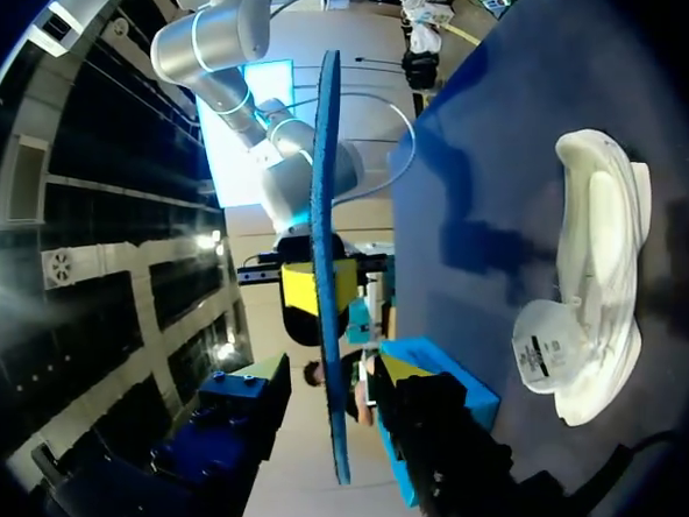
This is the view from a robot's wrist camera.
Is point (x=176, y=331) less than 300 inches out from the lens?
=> yes
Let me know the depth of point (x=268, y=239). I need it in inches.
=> 84.3 inches from the camera.
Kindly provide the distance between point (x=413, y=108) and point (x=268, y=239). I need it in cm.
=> Just about 185.8 centimetres.
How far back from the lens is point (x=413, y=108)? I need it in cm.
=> It's 198.3 centimetres away.
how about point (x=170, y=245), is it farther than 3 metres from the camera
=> yes
